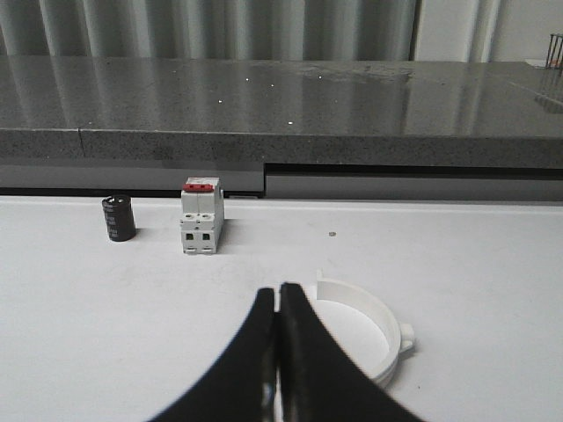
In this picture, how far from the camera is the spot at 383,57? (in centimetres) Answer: approximately 107.8 cm
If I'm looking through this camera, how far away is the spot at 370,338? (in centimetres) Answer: approximately 36.2 cm
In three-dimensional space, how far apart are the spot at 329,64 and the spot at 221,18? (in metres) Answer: approximately 0.285 m
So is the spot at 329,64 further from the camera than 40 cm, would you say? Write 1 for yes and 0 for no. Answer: 1
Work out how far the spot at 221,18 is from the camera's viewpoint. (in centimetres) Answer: approximately 104.5 cm
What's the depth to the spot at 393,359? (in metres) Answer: approximately 0.315 m
